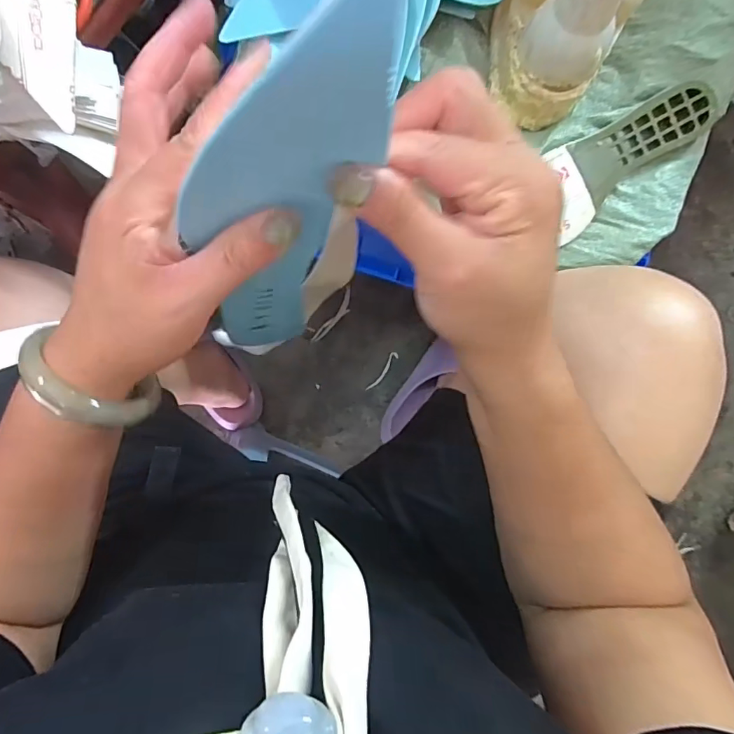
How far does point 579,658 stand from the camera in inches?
11.20

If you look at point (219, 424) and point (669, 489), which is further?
point (219, 424)

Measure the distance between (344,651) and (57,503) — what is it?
0.175 m

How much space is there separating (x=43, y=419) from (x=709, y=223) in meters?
1.087

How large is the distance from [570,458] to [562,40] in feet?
1.131

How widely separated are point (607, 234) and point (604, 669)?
366 mm

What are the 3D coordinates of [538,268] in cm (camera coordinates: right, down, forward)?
(6.3, -3.8, 19.3)

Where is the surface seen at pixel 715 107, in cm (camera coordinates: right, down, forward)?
(31.0, -23.8, 47.6)

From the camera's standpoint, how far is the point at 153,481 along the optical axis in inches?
15.87

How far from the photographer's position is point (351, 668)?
193 mm

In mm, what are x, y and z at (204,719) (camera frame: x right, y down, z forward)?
(-59, 125, 170)

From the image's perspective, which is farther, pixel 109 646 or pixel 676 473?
pixel 676 473

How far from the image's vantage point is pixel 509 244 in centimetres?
18.3

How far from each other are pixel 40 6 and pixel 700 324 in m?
0.521

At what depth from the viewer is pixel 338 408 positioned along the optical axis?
2.879 ft

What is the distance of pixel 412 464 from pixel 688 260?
78.5 cm

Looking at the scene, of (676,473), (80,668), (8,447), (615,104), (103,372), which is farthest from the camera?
(615,104)

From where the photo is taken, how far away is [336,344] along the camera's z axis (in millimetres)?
874

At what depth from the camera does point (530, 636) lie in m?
0.339

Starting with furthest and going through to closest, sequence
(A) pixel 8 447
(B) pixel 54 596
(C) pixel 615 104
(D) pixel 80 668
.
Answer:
(C) pixel 615 104 > (B) pixel 54 596 > (A) pixel 8 447 > (D) pixel 80 668

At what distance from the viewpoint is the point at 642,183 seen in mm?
487

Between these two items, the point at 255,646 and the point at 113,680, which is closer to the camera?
the point at 113,680

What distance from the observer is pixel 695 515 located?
3.123 feet
